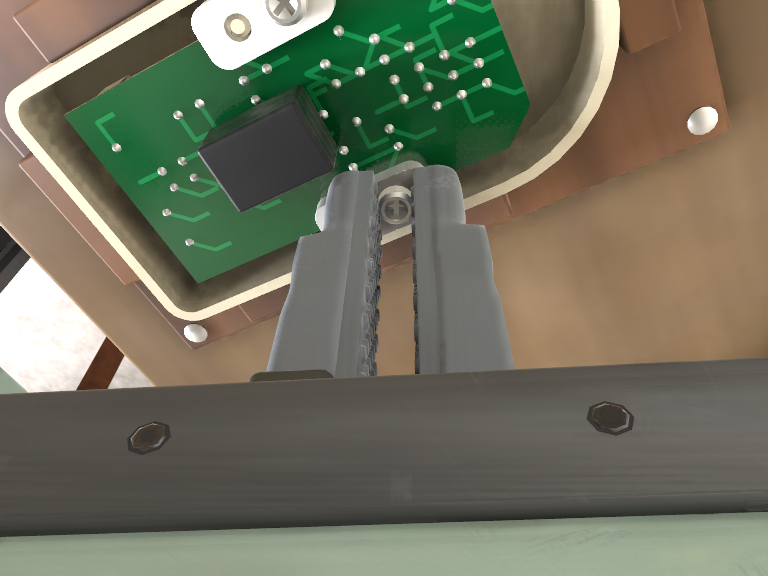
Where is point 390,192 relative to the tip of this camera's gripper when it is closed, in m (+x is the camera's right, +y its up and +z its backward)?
(-0.001, 0.002, 0.004)

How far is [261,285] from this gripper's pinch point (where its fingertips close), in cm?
4.6

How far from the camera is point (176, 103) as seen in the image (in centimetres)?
15.5

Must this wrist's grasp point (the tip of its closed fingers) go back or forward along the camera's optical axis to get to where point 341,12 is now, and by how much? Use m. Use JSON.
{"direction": "back", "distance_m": 0.020}

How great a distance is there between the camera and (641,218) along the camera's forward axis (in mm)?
211

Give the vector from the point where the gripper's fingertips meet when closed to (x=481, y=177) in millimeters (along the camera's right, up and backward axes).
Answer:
(22, 8, -7)

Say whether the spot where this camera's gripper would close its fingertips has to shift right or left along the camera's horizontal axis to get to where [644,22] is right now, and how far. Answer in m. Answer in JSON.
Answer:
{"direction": "right", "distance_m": 0.056}

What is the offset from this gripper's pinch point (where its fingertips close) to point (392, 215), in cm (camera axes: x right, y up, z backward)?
(-0.1, -0.3, 0.1)

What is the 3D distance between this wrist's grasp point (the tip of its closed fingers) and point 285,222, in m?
0.031

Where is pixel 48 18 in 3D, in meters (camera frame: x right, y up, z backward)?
(-0.077, 0.062, -0.152)

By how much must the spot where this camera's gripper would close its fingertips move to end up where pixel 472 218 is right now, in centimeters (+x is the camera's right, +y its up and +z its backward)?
(2.1, -0.2, -1.7)

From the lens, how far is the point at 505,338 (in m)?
0.102

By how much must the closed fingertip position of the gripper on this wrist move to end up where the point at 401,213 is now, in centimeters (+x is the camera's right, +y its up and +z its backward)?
(0.1, -0.2, 0.1)

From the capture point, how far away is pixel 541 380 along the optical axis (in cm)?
7.6

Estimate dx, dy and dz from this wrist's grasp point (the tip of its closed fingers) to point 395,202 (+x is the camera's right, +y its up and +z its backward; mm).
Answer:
(0, 0, 1)

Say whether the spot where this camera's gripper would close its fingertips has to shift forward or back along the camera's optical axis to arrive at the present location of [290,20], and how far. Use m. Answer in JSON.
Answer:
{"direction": "back", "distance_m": 0.027}

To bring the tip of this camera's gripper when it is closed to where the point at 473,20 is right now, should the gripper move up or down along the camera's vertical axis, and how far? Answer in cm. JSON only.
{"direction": "up", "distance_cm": 3.7}
